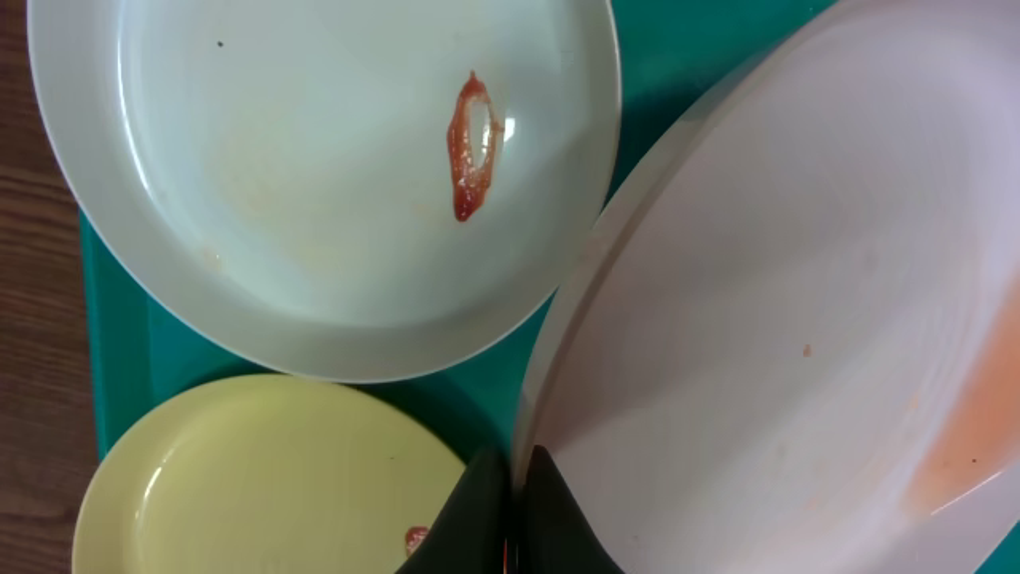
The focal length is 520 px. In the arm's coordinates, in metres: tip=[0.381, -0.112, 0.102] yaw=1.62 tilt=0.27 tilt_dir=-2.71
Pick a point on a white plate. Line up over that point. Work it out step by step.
White plate: at (249, 117)
Where the gripper would land: (538, 320)
Offset right in the picture ≈ -0.104 m
Offset up in the picture ≈ 0.074 m
Picture right, in the arm's axes = (cos(yaw), sin(yaw)) = (cos(1.62), sin(1.62)) = (-0.049, 0.999)
Picture up, in the arm's axes = (-sin(yaw), cos(yaw)) = (-0.999, -0.049)
Move = offset right * picture right + offset up * picture up = -0.104 * (-0.049, 0.999) + 0.074 * (-0.999, -0.049) = (-0.069, -0.108) m
Target = tip + move = (0.381, -0.112) + (-0.069, -0.108) = (0.312, -0.220) m
Length of the move = sqrt((-0.069)^2 + (-0.108)^2) = 0.128 m
Lined up to begin with (within 0.02 m)? 0.128 >= 0.02, so no
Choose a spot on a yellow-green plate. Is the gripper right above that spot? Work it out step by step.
Yellow-green plate: at (274, 477)
Where the gripper would land: (538, 320)
Offset right in the picture ≈ -0.112 m
Offset up in the picture ≈ -0.073 m
Picture right, in the arm's axes = (cos(yaw), sin(yaw)) = (cos(1.62), sin(1.62)) = (-0.049, 0.999)
Picture up, in the arm's axes = (-sin(yaw), cos(yaw)) = (-0.999, -0.049)
Move = offset right * picture right + offset up * picture up = -0.112 * (-0.049, 0.999) + (-0.073) * (-0.999, -0.049) = (0.078, -0.108) m
Target = tip + move = (0.381, -0.112) + (0.078, -0.108) = (0.459, -0.220) m
Length of the move = sqrt(0.078^2 + (-0.108)^2) = 0.133 m
Lined up (within 0.02 m)? 0.133 >= 0.02, so no
